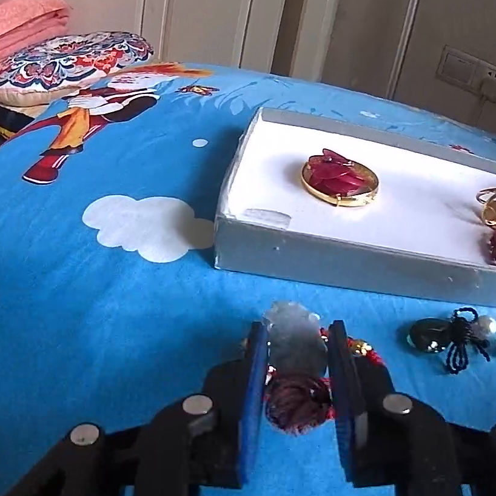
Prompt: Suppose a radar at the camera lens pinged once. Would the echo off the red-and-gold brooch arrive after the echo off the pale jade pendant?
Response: Yes.

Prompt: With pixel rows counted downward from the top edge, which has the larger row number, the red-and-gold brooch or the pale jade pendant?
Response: The pale jade pendant.

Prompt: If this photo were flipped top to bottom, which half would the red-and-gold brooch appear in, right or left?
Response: Right.

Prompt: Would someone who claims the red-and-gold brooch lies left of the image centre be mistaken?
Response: Yes.

